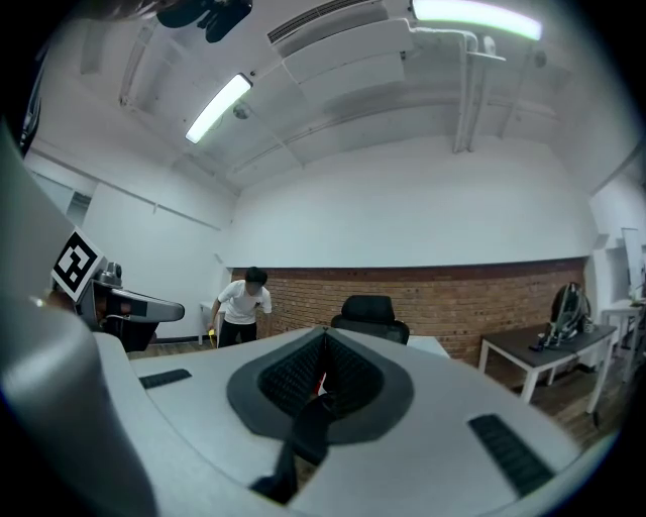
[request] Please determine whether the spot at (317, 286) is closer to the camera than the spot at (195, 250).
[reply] Yes.
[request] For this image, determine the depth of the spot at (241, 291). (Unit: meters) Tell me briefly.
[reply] The spot at (241, 291) sits about 1.31 metres away.
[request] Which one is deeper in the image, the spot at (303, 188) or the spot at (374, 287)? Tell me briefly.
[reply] That would be the spot at (303, 188).
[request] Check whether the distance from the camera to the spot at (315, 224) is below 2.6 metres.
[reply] Yes.
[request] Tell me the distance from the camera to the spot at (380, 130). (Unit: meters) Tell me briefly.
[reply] The depth is 1.50 metres.
